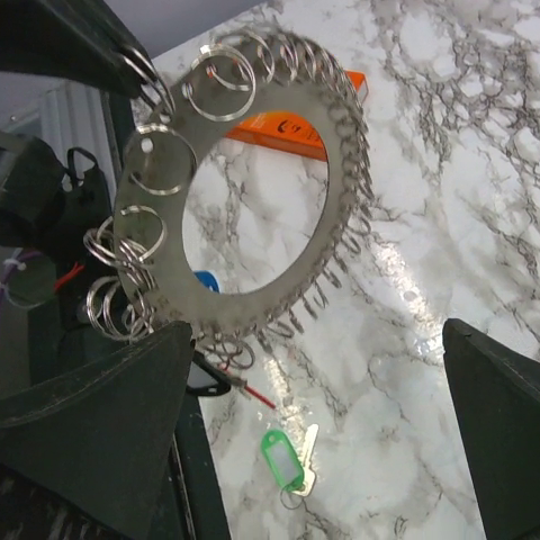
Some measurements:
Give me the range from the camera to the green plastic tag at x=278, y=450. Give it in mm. Roughly 349mm.
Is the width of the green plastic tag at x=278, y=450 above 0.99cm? Yes.
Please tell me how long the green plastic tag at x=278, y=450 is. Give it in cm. Roughly 5cm.
